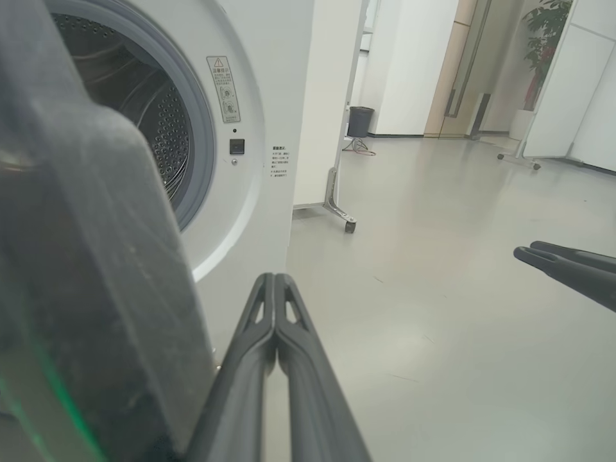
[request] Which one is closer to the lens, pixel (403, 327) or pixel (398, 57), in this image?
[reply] Pixel (403, 327).
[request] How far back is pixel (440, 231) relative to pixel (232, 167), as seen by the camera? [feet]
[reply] Approximately 3.3 feet.
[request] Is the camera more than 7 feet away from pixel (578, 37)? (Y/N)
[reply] Y.
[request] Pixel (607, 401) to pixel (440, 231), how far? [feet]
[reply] Approximately 2.7 feet.
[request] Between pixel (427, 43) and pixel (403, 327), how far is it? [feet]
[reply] Approximately 10.7 feet.
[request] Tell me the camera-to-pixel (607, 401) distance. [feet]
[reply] Approximately 2.4 feet.
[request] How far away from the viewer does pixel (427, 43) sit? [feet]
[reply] Approximately 10.6 feet.
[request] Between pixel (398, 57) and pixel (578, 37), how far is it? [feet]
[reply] Approximately 4.6 feet.
